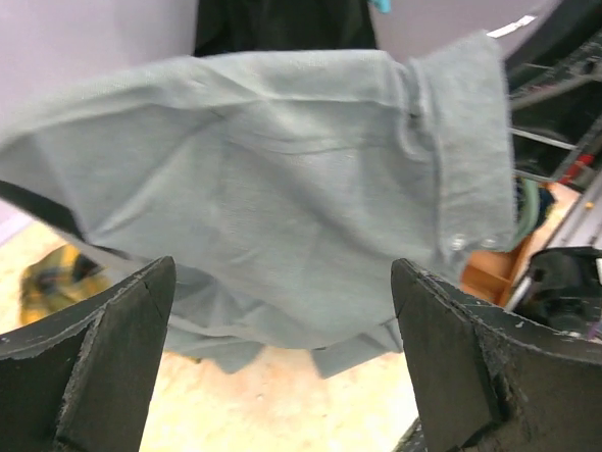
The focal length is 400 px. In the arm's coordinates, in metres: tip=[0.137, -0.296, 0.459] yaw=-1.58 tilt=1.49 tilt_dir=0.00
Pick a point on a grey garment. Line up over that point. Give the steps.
Grey garment: at (287, 173)
Going straight down, the gripper lands at: (325, 432)
Gap right in the picture ≈ -0.003 m
Gap up in the picture ≈ 0.075 m
Picture right, in the arm's axes = (cos(yaw), sin(yaw)) = (cos(-1.58), sin(-1.58)) = (-0.009, -1.000)
Picture up, in the arm's axes = (-sin(yaw), cos(yaw)) = (1.000, -0.009)
Move = gap right × picture right + gap up × picture up = -0.003 × (-0.009, -1.000) + 0.075 × (1.000, -0.009) = (0.075, 0.002) m
New position = tip + move = (0.137, -0.296) + (0.075, 0.002) = (0.212, -0.294) m
Distance to move = √(0.075² + 0.002²) = 0.075 m
Lined up already (within 0.02 m)? 0.075 ≥ 0.02, so no
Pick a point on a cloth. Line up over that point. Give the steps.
Cloth: at (282, 3)
Going straight down, the gripper lands at: (325, 432)
Gap right in the picture ≈ -0.018 m
Gap up in the picture ≈ 0.390 m
Picture right, in the arm's axes = (cos(yaw), sin(yaw)) = (cos(-1.58), sin(-1.58)) = (-0.009, -1.000)
Picture up, in the arm's axes = (-sin(yaw), cos(yaw)) = (1.000, -0.009)
Move = gap right × picture right + gap up × picture up = -0.018 × (-0.009, -1.000) + 0.390 × (1.000, -0.009) = (0.390, 0.014) m
New position = tip + move = (0.137, -0.296) + (0.390, 0.014) = (0.527, -0.282) m
Distance to move = √(0.390² + 0.014²) = 0.390 m
Lined up already (within 0.02 m)? 0.390 ≥ 0.02, so no
